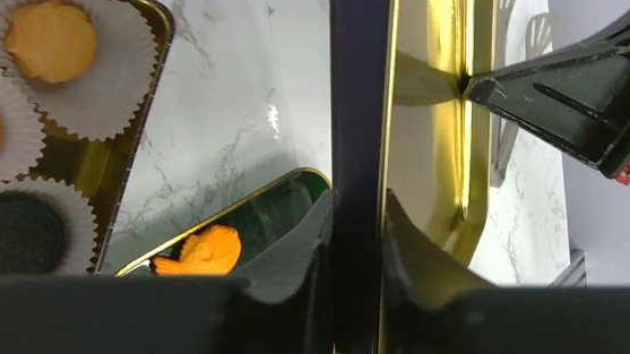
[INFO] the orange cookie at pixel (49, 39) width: 4.1 cm
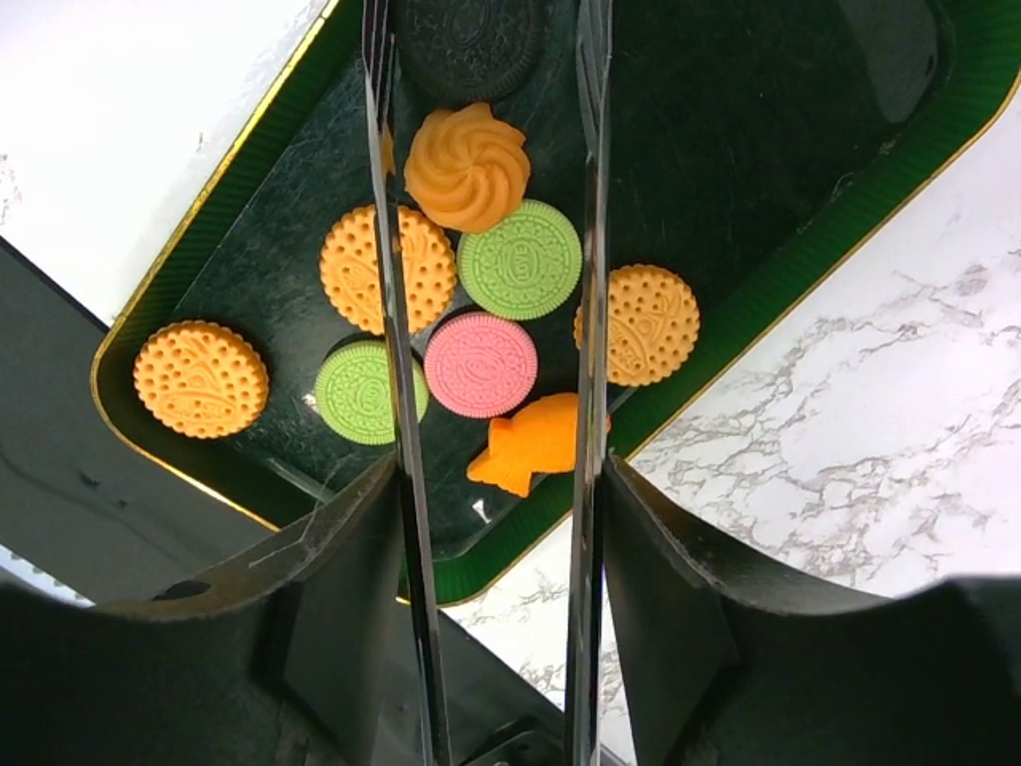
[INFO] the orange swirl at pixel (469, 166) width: 4.0 cm
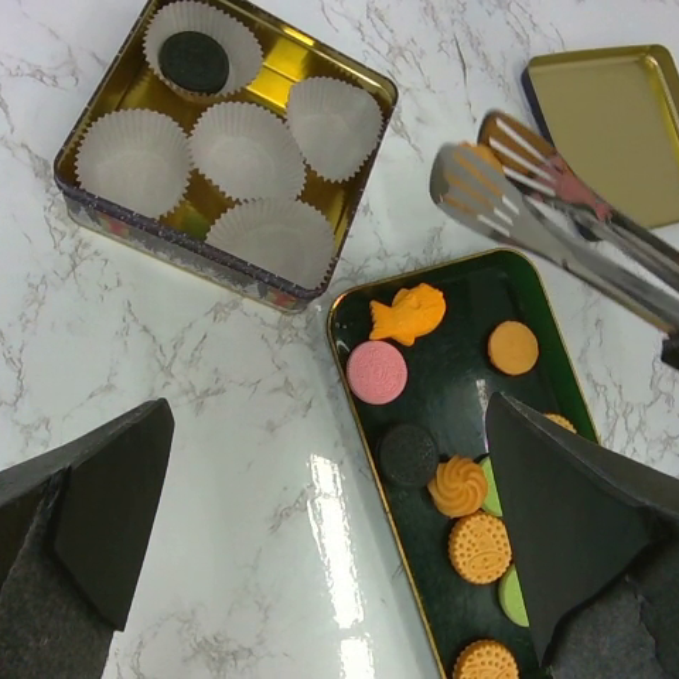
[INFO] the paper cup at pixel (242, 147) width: 7.1 cm
